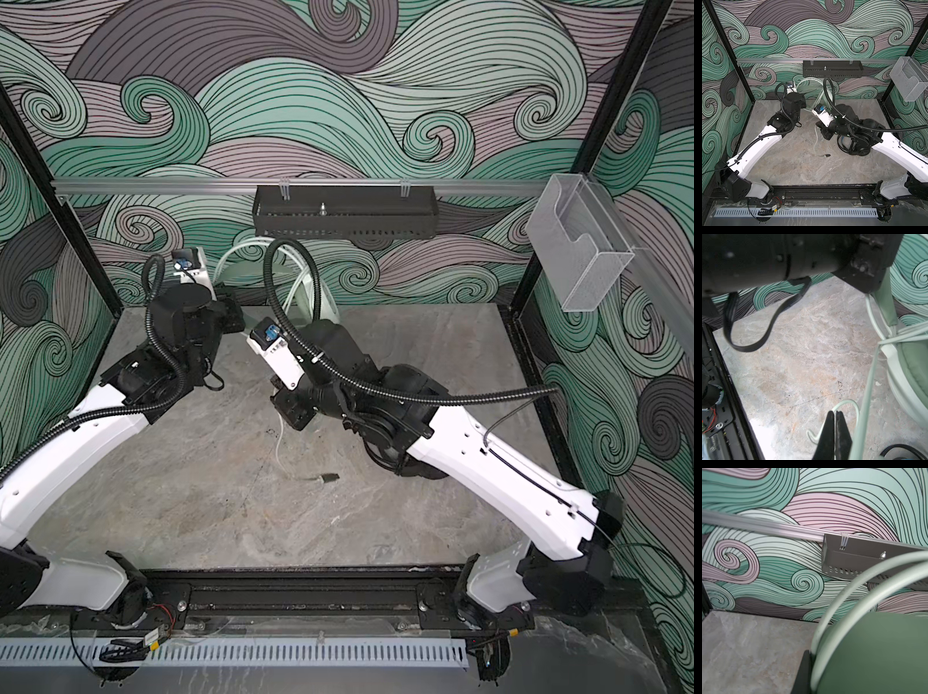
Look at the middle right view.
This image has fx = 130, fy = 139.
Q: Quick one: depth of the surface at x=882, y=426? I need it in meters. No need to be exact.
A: The depth is 0.38 meters.
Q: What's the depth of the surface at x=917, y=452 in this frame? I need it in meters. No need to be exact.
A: Roughly 0.33 meters.
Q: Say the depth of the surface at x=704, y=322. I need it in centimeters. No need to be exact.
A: About 61 centimeters.
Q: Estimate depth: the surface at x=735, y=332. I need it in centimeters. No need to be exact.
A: It's roughly 58 centimeters from the lens.
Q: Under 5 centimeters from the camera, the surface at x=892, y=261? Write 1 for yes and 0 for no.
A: 0
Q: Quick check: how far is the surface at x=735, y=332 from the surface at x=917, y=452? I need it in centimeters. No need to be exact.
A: Around 75 centimeters, point to point.
